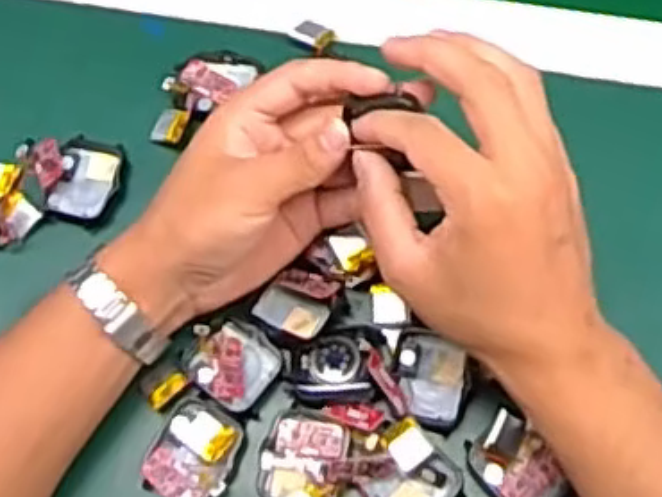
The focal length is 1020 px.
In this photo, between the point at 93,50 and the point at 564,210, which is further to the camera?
the point at 93,50

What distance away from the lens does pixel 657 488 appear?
0.400 meters

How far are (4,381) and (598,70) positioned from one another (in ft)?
1.111

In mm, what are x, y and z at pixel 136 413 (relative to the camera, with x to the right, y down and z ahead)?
(-91, 76, 486)

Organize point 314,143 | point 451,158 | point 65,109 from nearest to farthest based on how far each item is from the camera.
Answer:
point 451,158, point 314,143, point 65,109

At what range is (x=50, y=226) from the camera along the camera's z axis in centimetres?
52.5

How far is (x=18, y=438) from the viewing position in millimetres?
442

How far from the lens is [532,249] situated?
1.303 ft

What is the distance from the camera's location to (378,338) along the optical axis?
0.493 metres

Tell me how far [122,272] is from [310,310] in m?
0.096

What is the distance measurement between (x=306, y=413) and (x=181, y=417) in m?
0.058

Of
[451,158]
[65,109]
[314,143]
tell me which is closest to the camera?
[451,158]

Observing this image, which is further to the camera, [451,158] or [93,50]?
[93,50]

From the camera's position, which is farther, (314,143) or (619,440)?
(314,143)

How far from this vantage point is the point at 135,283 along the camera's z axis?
1.485ft

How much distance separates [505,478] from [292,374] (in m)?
0.106

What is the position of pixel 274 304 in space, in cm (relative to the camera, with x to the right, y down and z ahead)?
(-2.8, 2.7, 50.3)

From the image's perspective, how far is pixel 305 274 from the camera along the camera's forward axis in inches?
19.33

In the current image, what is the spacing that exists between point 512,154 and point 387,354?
0.133 meters

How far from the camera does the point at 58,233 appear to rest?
52.5 centimetres

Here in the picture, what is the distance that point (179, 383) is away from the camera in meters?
0.489

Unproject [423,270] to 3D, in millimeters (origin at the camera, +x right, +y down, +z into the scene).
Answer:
(37, 9, 414)

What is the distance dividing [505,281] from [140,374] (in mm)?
186
